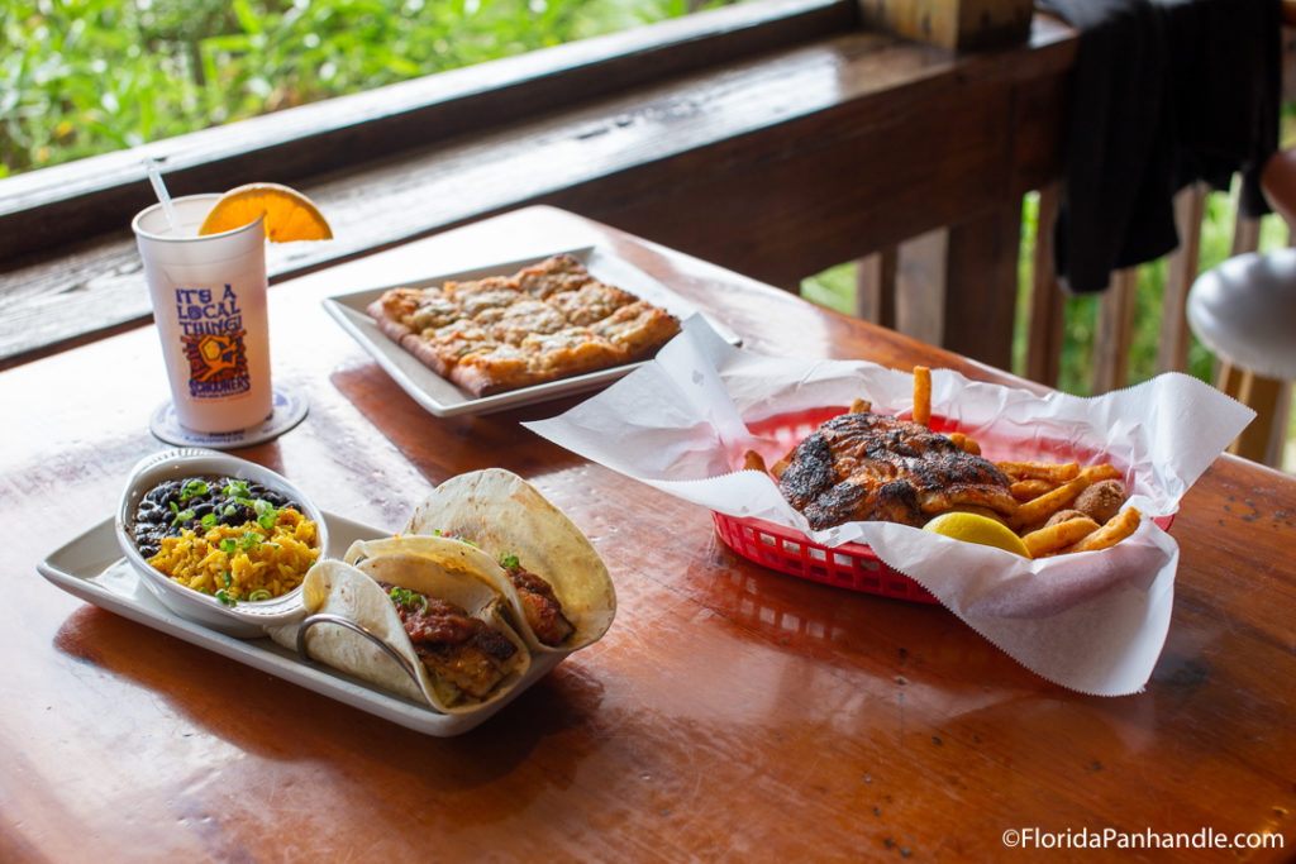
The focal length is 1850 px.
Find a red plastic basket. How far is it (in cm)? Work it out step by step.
Pixel: (813, 554)
Edges: (711, 516), (1167, 528)
Size in the image = √((1167 − 711)² + (528 − 516)²) = 456 px
Actual size ≈ 25.0 cm
Depth = focal length × actual size / size in the image = 1850 × 25.0 / 456 = 101.4 cm
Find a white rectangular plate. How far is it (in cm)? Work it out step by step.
Pixel: (133, 602)
Edges: (44, 559), (495, 711)
Size in the image = √((495 − 44)² + (711 − 559)²) = 476 px
Actual size ≈ 25.3 cm
Depth = focal length × actual size / size in the image = 1850 × 25.3 / 476 = 98.3 cm
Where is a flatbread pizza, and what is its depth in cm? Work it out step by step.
Pixel: (524, 325)
Edges: (379, 328), (677, 323)
Size in the image = √((677 − 379)² + (328 − 323)²) = 298 px
Actual size ≈ 20.8 cm
Depth = focal length × actual size / size in the image = 1850 × 20.8 / 298 = 129.1 cm
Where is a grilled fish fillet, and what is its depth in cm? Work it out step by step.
Pixel: (887, 475)
Edges: (785, 469), (1010, 482)
Size in the image = √((1010 − 785)² + (482 − 469)²) = 225 px
Actual size ≈ 12.5 cm
Depth = focal length × actual size / size in the image = 1850 × 12.5 / 225 = 102.8 cm
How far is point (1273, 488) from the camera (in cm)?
109.4
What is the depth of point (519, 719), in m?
0.935
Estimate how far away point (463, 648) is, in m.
0.915
